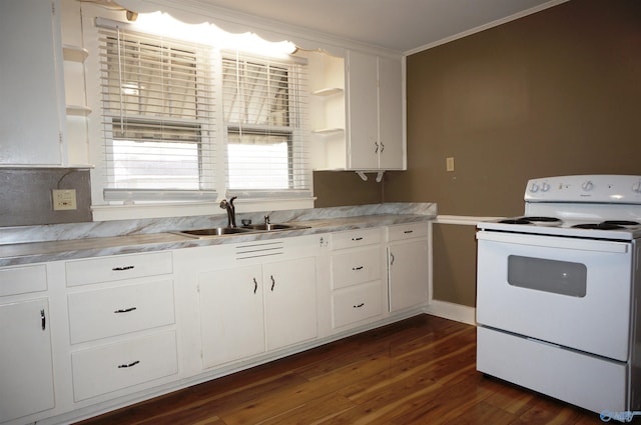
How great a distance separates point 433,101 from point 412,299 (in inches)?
67.3

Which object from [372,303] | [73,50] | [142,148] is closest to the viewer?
[73,50]

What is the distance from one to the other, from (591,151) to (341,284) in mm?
1870

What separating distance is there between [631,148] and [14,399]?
353 centimetres

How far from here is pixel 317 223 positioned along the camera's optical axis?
3240 mm

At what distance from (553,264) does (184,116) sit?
243cm

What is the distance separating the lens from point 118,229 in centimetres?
262

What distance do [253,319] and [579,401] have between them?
5.86ft

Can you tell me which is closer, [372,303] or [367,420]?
[367,420]

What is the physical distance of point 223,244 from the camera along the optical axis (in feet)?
8.11

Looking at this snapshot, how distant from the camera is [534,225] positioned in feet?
7.51

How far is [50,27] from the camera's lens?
2135 mm

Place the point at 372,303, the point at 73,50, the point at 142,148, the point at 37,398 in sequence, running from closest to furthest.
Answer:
the point at 37,398, the point at 73,50, the point at 142,148, the point at 372,303

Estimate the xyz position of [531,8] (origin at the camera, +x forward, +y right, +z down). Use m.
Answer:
(2.93, 1.46, -1.42)

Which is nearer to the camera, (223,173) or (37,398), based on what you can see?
(37,398)

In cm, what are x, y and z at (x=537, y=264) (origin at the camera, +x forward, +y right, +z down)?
(227, 117, 28)

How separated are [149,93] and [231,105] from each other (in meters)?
0.58

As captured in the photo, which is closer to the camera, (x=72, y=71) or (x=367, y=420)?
(x=367, y=420)

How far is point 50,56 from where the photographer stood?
2.14 metres

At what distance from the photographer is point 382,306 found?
332 cm

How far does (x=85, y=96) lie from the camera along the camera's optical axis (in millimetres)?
2520

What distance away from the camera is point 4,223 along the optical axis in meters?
2.29

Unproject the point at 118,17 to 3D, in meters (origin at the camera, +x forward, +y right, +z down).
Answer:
(2.61, -1.25, -1.21)
